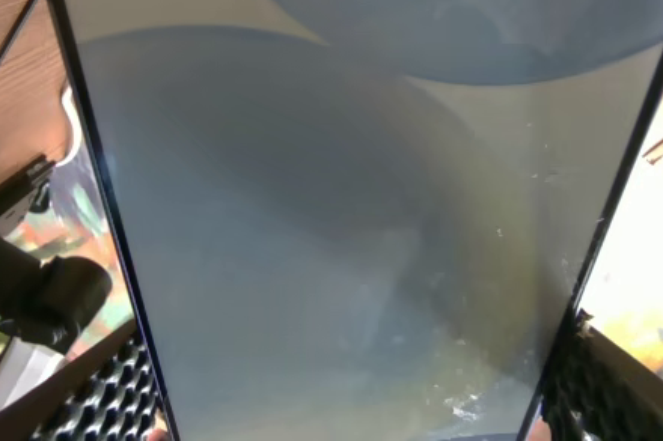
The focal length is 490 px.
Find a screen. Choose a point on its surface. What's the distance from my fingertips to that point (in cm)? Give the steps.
Where the fingertips would meet: at (326, 344), depth ~ 9.5 cm
Screen: at (375, 202), depth ~ 6.6 cm
Forward = object depth - fingertip depth = 6.6 - 9.5 = -2.9 cm
Right of the fingertips ~ 0.7 cm
Down from the fingertips ~ -2.9 cm
Straight-line distance = sqrt(forward**2 + right**2 + down**2) = sqrt((-2.9)**2 + 0.7**2 + (-2.9)**2) = 4.2 cm
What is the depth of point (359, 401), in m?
0.086
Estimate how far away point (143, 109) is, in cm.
6.1
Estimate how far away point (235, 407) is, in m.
0.088
